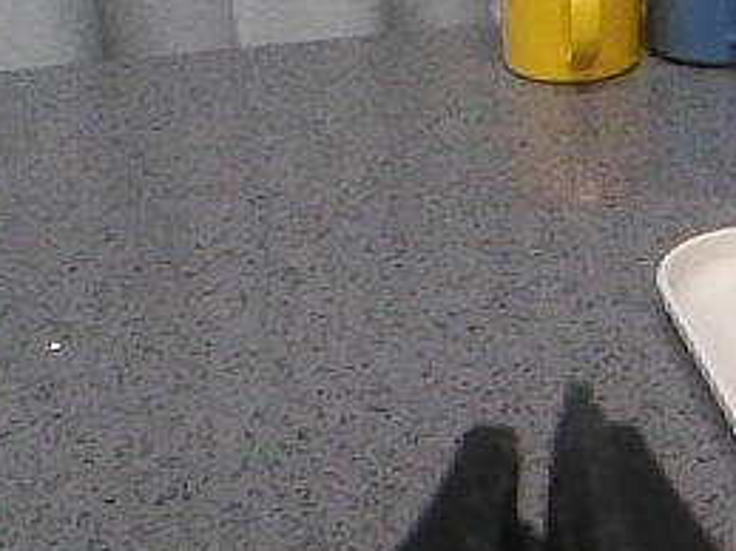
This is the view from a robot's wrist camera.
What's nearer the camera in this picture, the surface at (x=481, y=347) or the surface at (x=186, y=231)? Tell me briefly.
It looks like the surface at (x=481, y=347) is nearer.
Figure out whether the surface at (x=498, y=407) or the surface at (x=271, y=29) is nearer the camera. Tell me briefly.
The surface at (x=498, y=407), by the look of it.
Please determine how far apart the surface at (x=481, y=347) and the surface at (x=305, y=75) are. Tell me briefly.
Estimated: 0.274 metres.
